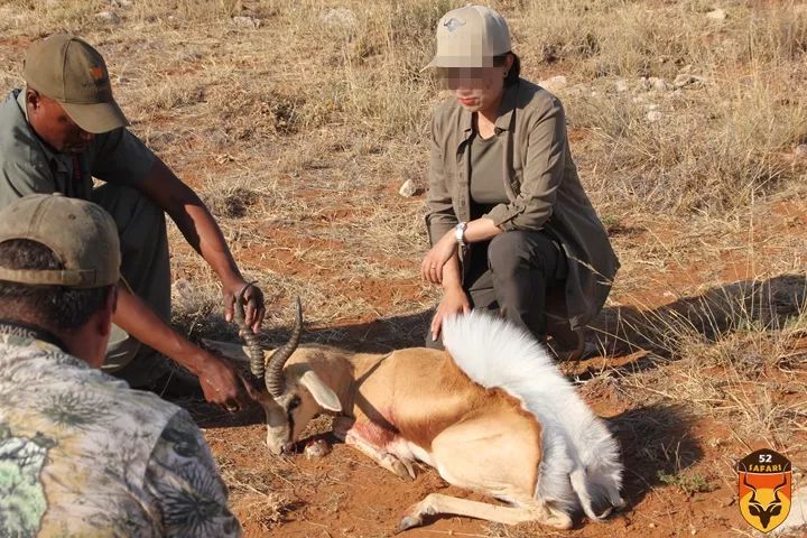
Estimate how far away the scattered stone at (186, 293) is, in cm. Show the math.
Edge pixels: (181, 278), (192, 313)
Actual size ~ 20.6 cm
Size in the image = sqrt((192 - 181)**2 + (313 - 278)**2) = 37 px
Focal length ~ 1040 px
Depth = focal length * actual size / size in the image = 1040 * 20.6 / 37 = 579.0 cm
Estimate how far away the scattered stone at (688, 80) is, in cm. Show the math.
Edge pixels: (672, 81), (708, 79)
Actual size ~ 30.3 cm
Size in the image = sqrt((708 - 672)**2 + (81 - 79)**2) = 36 px
Depth = focal length * actual size / size in the image = 1040 * 30.3 / 36 = 875.3 cm
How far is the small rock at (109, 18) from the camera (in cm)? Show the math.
Edge pixels: (95, 16), (120, 18)
Actual size ~ 28.9 cm
Size in the image = sqrt((120 - 95)**2 + (18 - 16)**2) = 25 px
Depth = focal length * actual size / size in the image = 1040 * 28.9 / 25 = 1202.2 cm
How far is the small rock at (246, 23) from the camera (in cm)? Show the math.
Edge pixels: (232, 19), (260, 24)
Actual size ~ 33.0 cm
Size in the image = sqrt((260 - 232)**2 + (24 - 19)**2) = 28 px
Depth = focal length * actual size / size in the image = 1040 * 33.0 / 28 = 1225.7 cm
